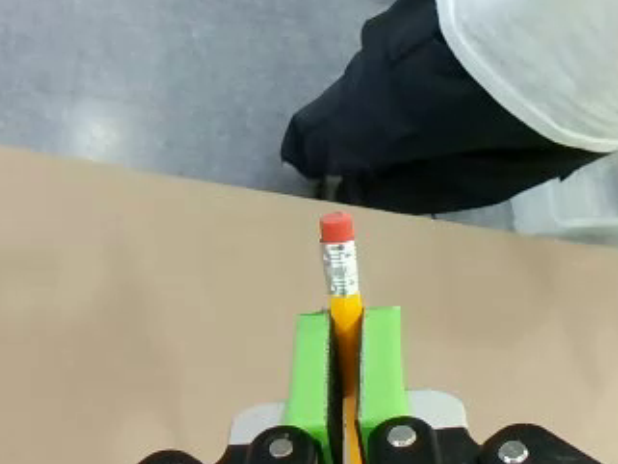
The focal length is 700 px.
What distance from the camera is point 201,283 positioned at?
461 mm

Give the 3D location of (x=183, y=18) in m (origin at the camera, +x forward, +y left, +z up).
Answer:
(1.530, 0.290, 0.483)

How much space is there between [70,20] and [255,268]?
117.2 centimetres

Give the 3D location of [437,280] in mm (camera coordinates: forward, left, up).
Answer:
(530, -99, -38)

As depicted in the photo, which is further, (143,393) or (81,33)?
(81,33)

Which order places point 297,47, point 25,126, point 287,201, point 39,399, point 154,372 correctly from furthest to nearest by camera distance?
point 297,47
point 25,126
point 287,201
point 154,372
point 39,399

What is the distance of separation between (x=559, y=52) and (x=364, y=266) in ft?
0.931

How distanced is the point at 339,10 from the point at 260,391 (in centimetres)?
141.1

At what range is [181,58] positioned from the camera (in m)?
1.507

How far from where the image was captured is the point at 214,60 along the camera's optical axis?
5.039ft

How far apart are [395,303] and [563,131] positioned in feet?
0.995

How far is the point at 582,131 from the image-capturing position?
2.255 ft

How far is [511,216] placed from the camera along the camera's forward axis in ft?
5.716

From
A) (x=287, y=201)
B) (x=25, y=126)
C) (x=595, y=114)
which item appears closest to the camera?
(x=287, y=201)

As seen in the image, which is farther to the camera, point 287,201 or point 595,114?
point 595,114

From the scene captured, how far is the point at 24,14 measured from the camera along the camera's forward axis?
1.392 metres

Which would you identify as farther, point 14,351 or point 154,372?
point 154,372

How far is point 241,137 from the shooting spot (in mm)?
1514

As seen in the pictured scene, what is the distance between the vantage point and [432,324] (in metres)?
0.519

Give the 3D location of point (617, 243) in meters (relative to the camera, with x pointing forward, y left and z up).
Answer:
(1.892, -0.888, -0.046)

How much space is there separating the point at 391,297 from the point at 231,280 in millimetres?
121

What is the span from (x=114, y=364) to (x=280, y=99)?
1208 millimetres

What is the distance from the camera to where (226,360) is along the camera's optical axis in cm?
45.5
